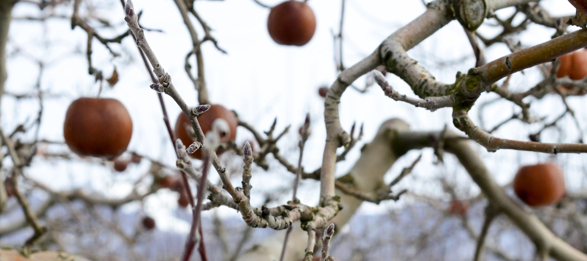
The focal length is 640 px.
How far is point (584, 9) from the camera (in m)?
0.39
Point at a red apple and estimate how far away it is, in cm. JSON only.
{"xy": [97, 127], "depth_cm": 67.6}
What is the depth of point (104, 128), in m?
0.68
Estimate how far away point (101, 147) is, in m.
0.69
